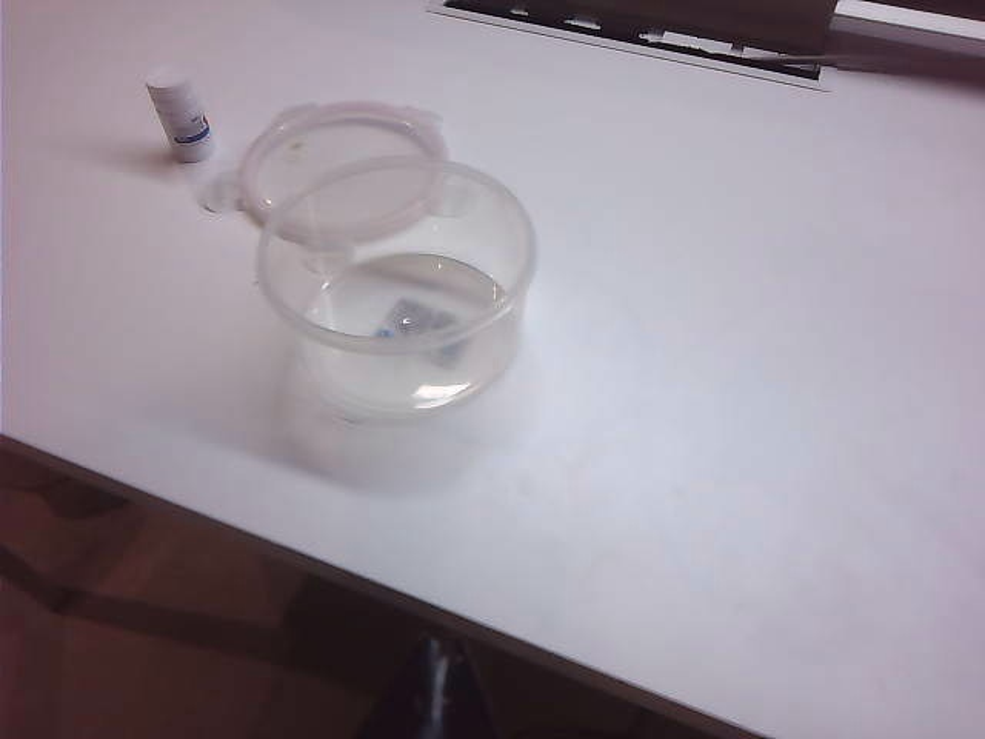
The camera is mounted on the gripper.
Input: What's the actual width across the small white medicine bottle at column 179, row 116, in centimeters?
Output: I'd say 3.3 cm.
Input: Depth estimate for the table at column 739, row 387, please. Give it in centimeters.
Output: It's about 42.5 cm away.
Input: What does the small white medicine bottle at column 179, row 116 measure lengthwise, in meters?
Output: Maybe 0.066 m.
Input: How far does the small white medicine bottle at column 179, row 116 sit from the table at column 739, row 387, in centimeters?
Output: Just about 44.5 cm.
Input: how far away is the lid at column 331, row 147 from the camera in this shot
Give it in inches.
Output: About 22.5 in.
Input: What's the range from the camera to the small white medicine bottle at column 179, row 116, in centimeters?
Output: It's 52.5 cm away.
